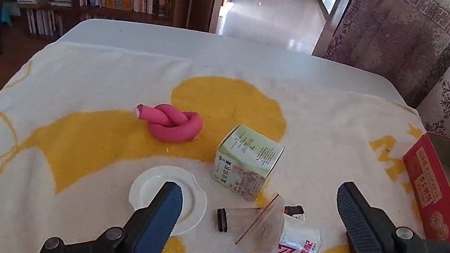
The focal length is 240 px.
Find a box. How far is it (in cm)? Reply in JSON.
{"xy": [246, 159], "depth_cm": 20.4}
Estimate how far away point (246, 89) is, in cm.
35.4
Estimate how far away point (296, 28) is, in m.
2.650
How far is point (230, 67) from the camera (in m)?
0.389
